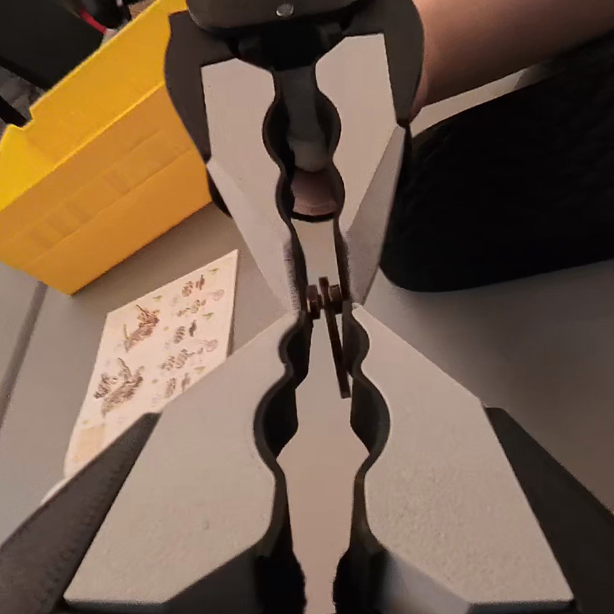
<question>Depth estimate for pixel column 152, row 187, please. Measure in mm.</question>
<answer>454</answer>
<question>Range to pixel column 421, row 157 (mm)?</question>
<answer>321</answer>
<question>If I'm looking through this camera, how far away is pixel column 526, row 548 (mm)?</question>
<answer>66</answer>
